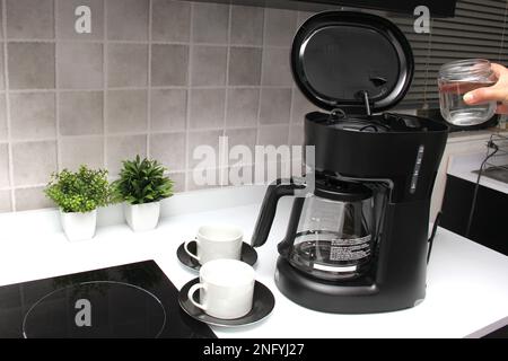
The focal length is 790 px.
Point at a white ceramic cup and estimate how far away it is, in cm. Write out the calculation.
Position in the image: (225, 289)
Opposite edges: (193, 304), (254, 274)
Span in pixels = sqrt((254 - 193)**2 + (304 - 274)**2) = 68 px
True span ~ 9.4 cm
Depth = focal length * true span / span in pixels = 790 * 9.4 / 68 = 109.2 cm
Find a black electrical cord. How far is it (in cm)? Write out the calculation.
Position in the image: (478, 184)
Opposite edges: (465, 236), (491, 140)
Span in pixels = sqrt((491 - 465)**2 + (236 - 140)**2) = 99 px
True span ~ 24.7 cm
Depth = focal length * true span / span in pixels = 790 * 24.7 / 99 = 197.1 cm
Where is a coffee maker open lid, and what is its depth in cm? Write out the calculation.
Position in the image: (351, 61)
Opposite edges: (291, 50), (412, 73)
Span in pixels = sqrt((412 - 291)**2 + (73 - 50)**2) = 123 px
True span ~ 19.9 cm
Depth = focal length * true span / span in pixels = 790 * 19.9 / 123 = 127.8 cm
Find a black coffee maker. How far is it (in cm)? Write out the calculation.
Position in the image: (356, 174)
Opposite edges: (353, 311), (360, 14)
Span in pixels = sqrt((360 - 353)**2 + (311 - 14)**2) = 297 px
True span ~ 44.5 cm
Depth = focal length * true span / span in pixels = 790 * 44.5 / 297 = 118.4 cm
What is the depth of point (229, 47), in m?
1.457
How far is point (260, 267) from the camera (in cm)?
127.5
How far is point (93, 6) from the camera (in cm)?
129.3
